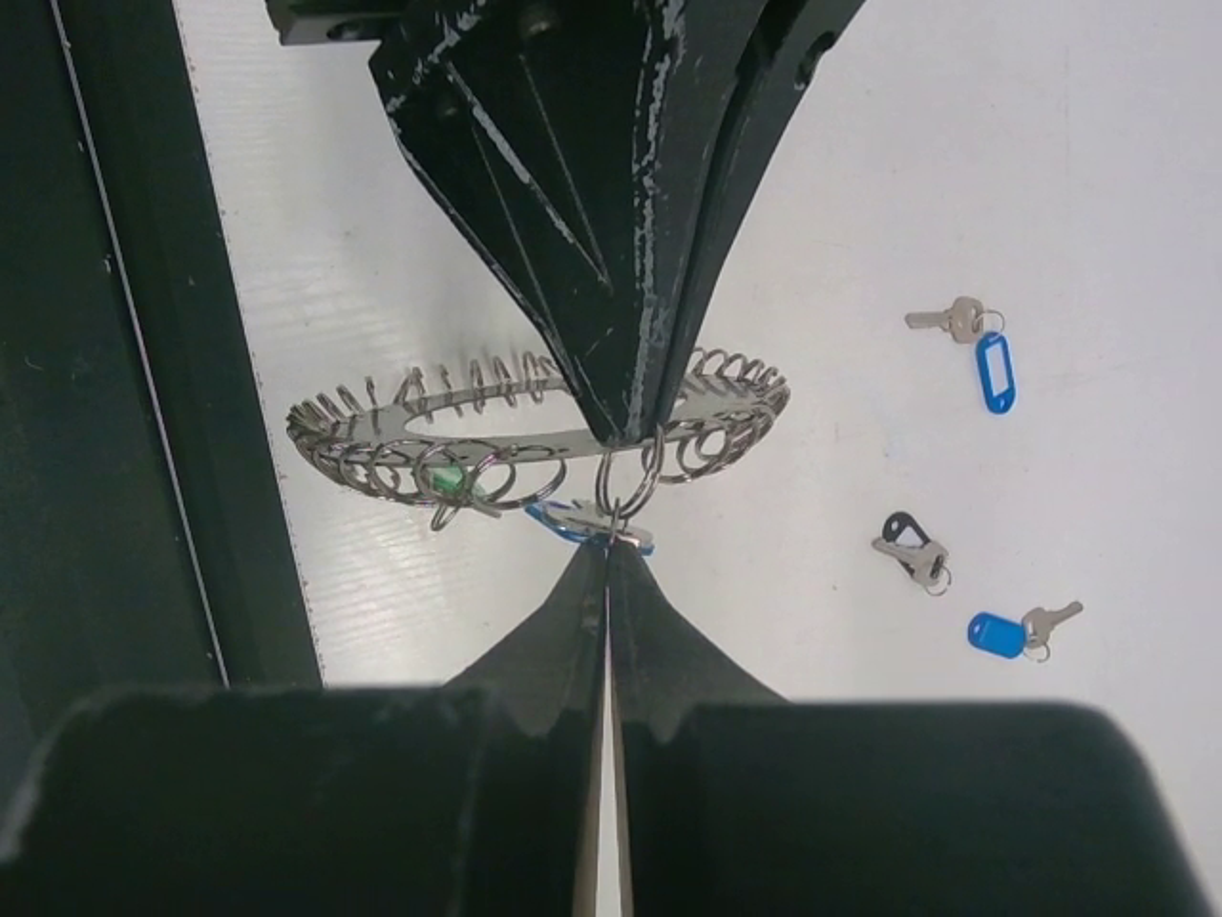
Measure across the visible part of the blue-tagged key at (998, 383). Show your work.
Real size ≈ 4.7 cm
Edge pixels: (988, 332), (1004, 411)
Size in the image = √((1004 - 988)² + (411 - 332)²) = 81 px
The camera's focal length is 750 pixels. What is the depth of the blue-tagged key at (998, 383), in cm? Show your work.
Distance = focal length · real size / size in the image = 750 · 4.7 / 81 = 43.5 cm
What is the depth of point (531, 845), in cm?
5.1
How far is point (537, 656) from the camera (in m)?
0.088
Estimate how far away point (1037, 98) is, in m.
0.411
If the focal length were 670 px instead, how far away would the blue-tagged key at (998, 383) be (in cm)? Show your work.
Distance = focal length · real size / size in the image = 670 · 4.7 / 81 = 38.9 cm
